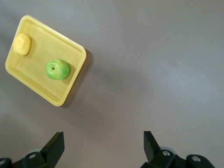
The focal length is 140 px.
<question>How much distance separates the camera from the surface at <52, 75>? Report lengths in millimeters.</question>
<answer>483 mm or so.</answer>
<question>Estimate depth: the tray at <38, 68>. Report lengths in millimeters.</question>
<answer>Somewhere near 588 mm.</answer>
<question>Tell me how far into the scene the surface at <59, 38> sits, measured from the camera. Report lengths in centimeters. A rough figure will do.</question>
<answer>Looks like 54 cm.</answer>
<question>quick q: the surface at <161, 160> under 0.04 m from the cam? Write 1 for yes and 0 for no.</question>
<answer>0</answer>
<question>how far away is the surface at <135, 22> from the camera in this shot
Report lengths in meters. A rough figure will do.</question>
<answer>It's 0.47 m away.</answer>
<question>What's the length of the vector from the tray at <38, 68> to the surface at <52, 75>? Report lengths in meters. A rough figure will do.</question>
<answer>They're about 0.15 m apart.</answer>
